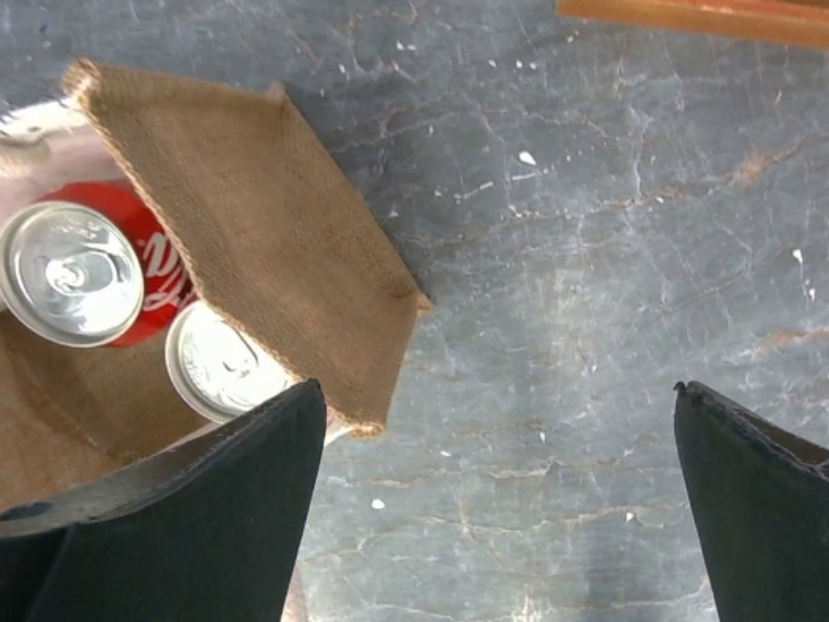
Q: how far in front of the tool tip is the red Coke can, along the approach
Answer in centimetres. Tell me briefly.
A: That'd be 7.7 centimetres.
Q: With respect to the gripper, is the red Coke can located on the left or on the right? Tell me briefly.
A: Left.
